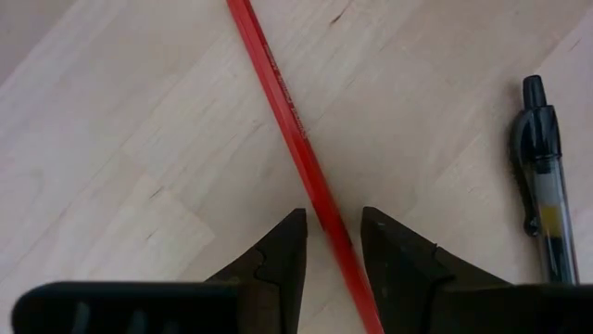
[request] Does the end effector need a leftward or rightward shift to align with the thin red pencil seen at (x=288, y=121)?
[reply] left
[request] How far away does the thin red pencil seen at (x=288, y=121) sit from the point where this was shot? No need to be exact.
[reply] 0.10 metres
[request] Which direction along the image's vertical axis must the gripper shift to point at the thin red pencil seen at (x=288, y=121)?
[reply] up
